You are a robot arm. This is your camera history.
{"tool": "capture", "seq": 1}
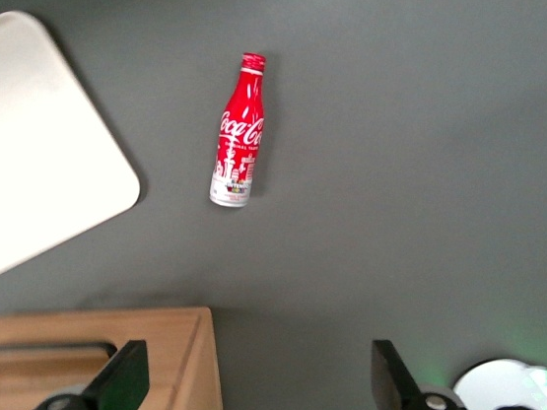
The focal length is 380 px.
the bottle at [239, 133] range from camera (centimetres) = 45.3
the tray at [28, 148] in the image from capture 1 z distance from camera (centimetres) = 50.3
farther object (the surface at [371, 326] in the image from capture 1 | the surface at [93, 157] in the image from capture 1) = surface at [371, 326] in the image from capture 1
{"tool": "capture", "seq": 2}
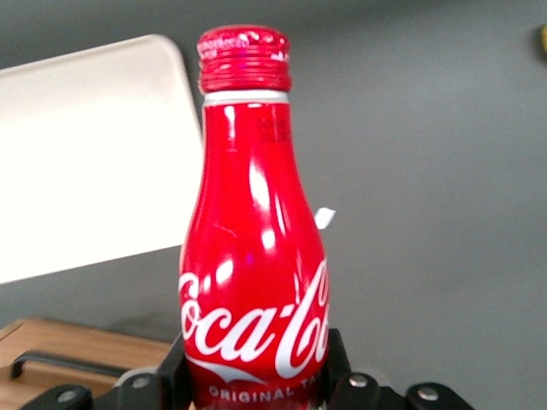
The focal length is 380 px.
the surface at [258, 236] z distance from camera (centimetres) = 10.4
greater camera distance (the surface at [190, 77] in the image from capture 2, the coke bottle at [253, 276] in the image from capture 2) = surface at [190, 77] in the image from capture 2
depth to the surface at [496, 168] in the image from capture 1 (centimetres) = 52.4
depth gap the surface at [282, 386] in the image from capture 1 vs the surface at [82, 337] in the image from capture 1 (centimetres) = 11.2
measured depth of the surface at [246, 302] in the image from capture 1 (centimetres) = 57.5
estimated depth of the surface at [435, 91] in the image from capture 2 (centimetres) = 48.7
